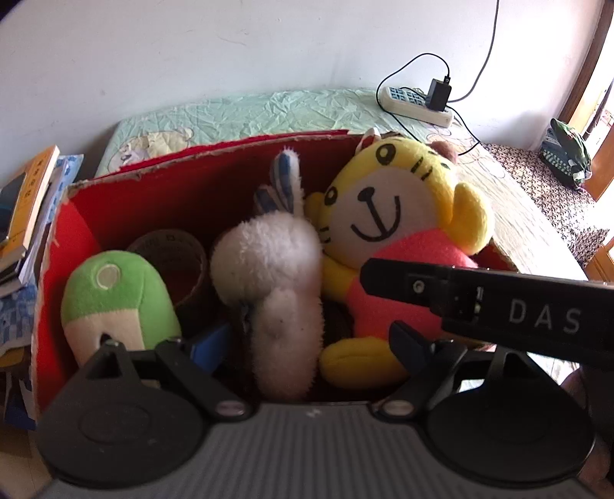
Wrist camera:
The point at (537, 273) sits 0.330 meters from the camera.
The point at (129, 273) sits 0.125 meters from the camera.
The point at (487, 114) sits 0.790 meters from the camera.
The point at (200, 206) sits 0.218 meters from the camera.
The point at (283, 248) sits 0.158 meters from the camera.
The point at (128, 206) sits 0.188 meters from the camera.
